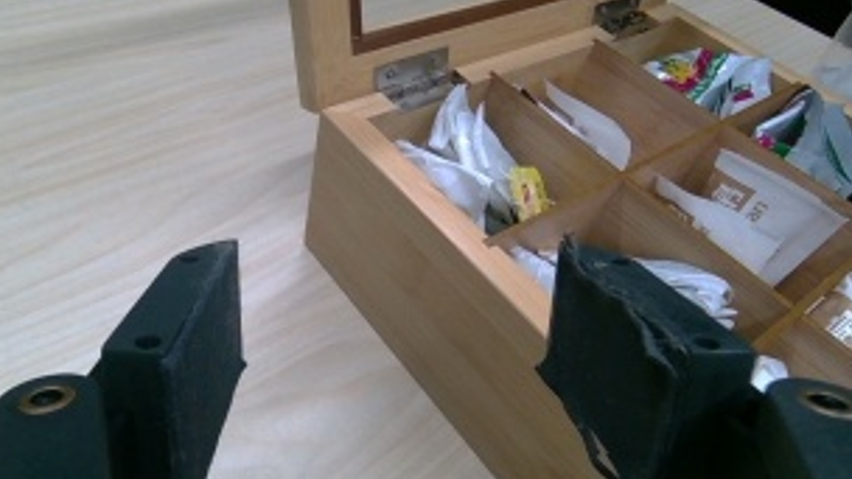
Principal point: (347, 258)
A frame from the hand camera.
What is the position of the hinge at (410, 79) expressed in the camera frame? Axes: x right, y down, z forward. Answer in m.
(0.025, -0.071, 0.242)

